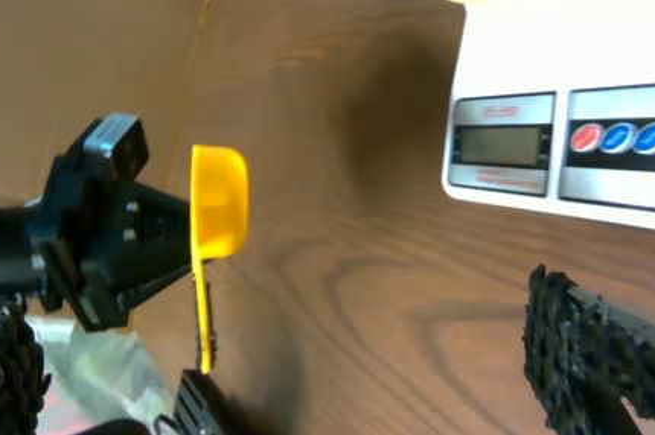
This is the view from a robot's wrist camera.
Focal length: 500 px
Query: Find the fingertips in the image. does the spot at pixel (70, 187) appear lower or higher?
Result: The spot at pixel (70, 187) is higher in the image.
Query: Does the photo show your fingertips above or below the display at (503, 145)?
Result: The fingertips appear below the display at (503, 145) in the photo.
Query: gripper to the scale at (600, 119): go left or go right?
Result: Relative to the gripper, the scale at (600, 119) is on the right.
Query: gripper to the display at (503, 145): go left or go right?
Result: Relative to the gripper, the display at (503, 145) is on the right.
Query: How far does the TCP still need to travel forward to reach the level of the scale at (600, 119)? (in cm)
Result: To be level with the scale at (600, 119), the gripper must still advance 14.8 cm.
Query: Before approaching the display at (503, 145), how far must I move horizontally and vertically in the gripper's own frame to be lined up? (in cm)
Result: The in-plane displacement from the gripper axis to the display at (503, 145) amounts to 13.4 cm to the right and 3.6 cm down.
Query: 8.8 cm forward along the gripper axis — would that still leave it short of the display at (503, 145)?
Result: Yes
